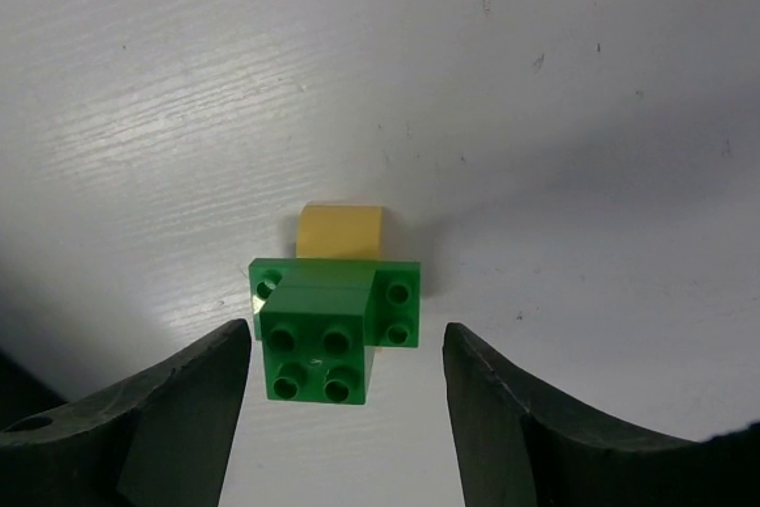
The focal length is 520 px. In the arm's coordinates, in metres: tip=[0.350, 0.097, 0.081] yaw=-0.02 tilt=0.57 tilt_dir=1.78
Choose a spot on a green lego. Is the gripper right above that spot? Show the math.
Green lego: at (333, 333)
Spot straight below the gripper: (347, 328)
Offset right in the picture ≈ -0.005 m
Offset up in the picture ≈ -0.002 m
Picture right, in the arm's axes = (cos(yaw), sin(yaw)) = (cos(-0.02), sin(-0.02)) = (1.000, -0.020)
Picture up, in the arm's axes = (-sin(yaw), cos(yaw)) = (0.020, 1.000)
Move = offset right · picture right + offset up · picture up = -0.005 · (1.000, -0.020) + (-0.002) · (0.020, 1.000) = (-0.005, -0.002) m
Target = tip + move = (0.350, 0.097) + (-0.005, -0.002) = (0.345, 0.095) m
Distance to move = √((-0.005)² + (-0.002)²) = 0.005 m
Lined up (within 0.02 m)? 0.005 < 0.02, so yes
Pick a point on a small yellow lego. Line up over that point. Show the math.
Small yellow lego: at (342, 232)
Spot straight below the gripper: (347, 328)
Offset right in the picture ≈ -0.012 m
Offset up in the picture ≈ 0.015 m
Picture right, in the arm's axes = (cos(yaw), sin(yaw)) = (cos(-0.02), sin(-0.02)) = (1.000, -0.020)
Picture up, in the arm's axes = (-sin(yaw), cos(yaw)) = (0.020, 1.000)
Move = offset right · picture right + offset up · picture up = -0.012 · (1.000, -0.020) + 0.015 · (0.020, 1.000) = (-0.012, 0.015) m
Target = tip + move = (0.350, 0.097) + (-0.012, 0.015) = (0.338, 0.112) m
Distance to move = √((-0.012)² + 0.015²) = 0.019 m
Lined up before moving (within 0.02 m)? 0.019 < 0.02, so yes
